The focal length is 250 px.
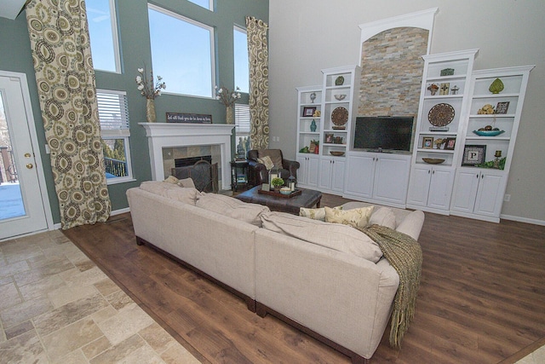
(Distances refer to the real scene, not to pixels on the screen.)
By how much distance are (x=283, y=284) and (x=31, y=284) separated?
94.4 inches

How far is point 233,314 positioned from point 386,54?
16.6 feet

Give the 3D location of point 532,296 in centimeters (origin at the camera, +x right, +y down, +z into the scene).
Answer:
(232, 102, 223)

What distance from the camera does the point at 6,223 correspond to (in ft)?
10.3

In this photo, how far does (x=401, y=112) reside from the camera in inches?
186

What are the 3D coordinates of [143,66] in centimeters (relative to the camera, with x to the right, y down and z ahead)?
(-210, -187, 405)

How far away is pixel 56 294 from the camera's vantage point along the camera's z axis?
2.18 m

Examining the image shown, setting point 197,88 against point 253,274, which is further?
point 197,88

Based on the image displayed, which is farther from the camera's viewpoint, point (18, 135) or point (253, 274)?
point (18, 135)

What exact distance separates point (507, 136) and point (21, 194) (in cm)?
691

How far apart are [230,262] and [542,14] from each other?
17.4 ft

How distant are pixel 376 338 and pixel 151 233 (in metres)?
2.36

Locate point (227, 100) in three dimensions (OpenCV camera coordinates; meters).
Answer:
(-0.96, -1.76, 5.38)

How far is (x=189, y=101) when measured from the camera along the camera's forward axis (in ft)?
15.9

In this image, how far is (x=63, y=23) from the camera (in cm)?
315

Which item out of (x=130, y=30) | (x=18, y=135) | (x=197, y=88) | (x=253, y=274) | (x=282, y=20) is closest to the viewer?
(x=253, y=274)

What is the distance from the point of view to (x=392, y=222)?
2.01 meters

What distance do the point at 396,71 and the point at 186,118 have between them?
13.3ft

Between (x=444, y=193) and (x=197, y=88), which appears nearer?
(x=444, y=193)

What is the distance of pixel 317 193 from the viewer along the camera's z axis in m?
3.82

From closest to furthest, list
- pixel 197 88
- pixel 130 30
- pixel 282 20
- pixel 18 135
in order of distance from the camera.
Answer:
pixel 18 135
pixel 130 30
pixel 197 88
pixel 282 20

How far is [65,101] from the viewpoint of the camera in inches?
129

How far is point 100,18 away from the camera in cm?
366
